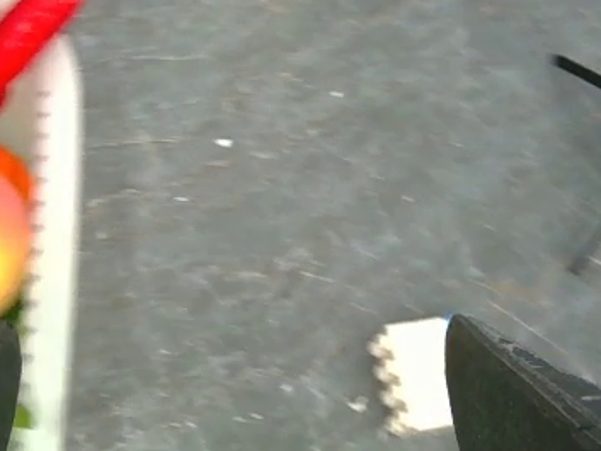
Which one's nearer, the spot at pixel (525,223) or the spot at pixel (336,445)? the spot at pixel (336,445)
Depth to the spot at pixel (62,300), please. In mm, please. 304 mm
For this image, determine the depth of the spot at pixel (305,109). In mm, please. 550 mm
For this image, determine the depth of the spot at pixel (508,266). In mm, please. 529 mm
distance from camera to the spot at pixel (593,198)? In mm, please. 569 mm
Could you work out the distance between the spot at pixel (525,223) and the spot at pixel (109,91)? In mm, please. 315 mm
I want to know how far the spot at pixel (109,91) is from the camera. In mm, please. 523 mm
